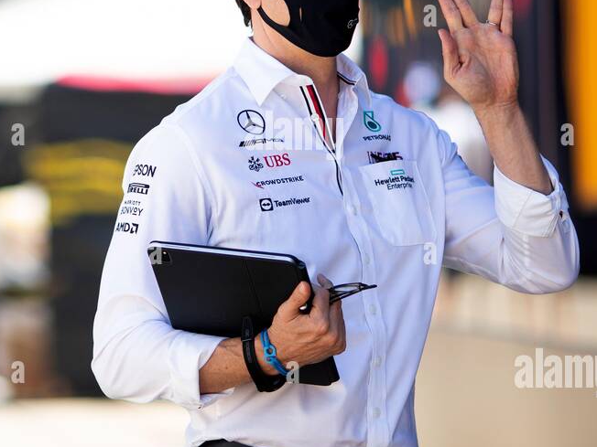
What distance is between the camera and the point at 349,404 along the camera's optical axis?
10.2ft

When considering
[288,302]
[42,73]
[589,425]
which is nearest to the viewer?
[288,302]

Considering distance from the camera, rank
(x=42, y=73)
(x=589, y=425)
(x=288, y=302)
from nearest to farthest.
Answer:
(x=288, y=302) < (x=589, y=425) < (x=42, y=73)

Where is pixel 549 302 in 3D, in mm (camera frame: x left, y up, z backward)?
(-1245, -390, -9008)

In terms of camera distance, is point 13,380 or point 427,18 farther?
point 13,380

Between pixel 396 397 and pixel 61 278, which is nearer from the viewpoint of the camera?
pixel 396 397

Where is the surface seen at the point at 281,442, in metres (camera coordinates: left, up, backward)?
(0.03, -0.37, -3.10)

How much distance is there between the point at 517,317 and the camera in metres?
9.14

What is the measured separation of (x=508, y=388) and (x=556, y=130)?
1859mm

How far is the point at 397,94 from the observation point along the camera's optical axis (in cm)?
950

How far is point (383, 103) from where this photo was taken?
11.0 ft

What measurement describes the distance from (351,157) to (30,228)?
1196 cm

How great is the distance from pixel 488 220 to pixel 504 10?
0.38 metres

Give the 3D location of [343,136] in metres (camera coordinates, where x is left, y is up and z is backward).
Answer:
(-0.08, 0.15, -3.22)

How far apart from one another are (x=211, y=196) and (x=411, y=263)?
1.24 feet

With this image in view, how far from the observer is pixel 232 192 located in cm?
310

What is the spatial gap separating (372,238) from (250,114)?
0.31 metres

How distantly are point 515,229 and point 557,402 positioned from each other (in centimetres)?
504

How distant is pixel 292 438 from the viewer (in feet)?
10.2

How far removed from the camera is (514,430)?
331 inches

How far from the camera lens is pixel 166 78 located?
13373 mm

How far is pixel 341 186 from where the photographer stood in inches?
126

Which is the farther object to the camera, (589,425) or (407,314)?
(589,425)
